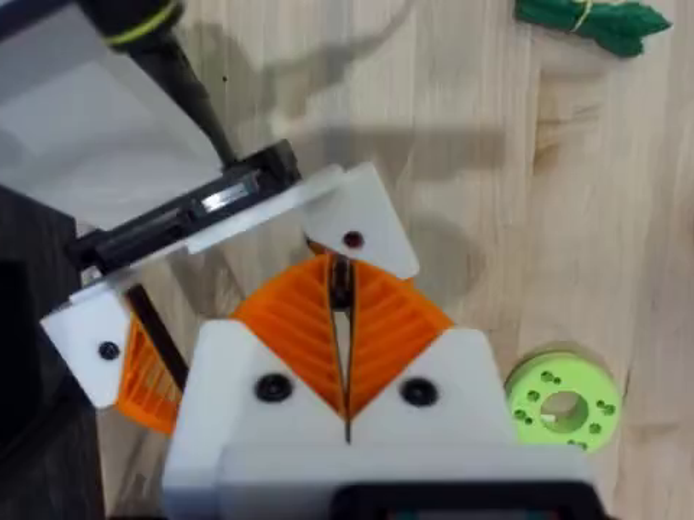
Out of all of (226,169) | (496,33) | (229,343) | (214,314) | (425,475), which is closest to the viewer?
(425,475)

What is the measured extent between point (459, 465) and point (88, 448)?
5.276 ft

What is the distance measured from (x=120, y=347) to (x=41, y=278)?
1.252 meters

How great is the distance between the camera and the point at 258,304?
169 millimetres

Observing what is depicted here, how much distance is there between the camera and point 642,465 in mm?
459

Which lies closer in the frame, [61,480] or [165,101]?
[165,101]

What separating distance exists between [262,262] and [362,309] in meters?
0.265

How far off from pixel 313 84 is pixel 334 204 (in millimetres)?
200

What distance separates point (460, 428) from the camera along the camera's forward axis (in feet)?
0.399

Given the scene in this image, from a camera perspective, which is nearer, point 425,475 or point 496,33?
point 425,475

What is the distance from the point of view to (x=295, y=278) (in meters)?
0.180

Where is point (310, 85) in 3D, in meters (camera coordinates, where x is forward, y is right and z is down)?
(0.394, -0.028, -0.131)

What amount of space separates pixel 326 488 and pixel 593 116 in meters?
0.383

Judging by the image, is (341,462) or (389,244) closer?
(341,462)

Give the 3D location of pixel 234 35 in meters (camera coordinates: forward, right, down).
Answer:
(0.387, -0.083, -0.167)

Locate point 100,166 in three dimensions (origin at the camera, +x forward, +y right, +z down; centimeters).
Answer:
(17.8, -8.4, -3.2)

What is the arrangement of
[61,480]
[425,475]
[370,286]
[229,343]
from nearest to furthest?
[425,475], [229,343], [370,286], [61,480]

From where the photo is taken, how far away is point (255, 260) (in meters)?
0.425

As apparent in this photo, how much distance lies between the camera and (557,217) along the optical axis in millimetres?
414

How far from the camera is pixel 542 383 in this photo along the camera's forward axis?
1.380 ft

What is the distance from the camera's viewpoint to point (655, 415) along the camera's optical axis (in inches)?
17.66

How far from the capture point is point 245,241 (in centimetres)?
42.1

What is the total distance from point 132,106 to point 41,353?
4.726 ft
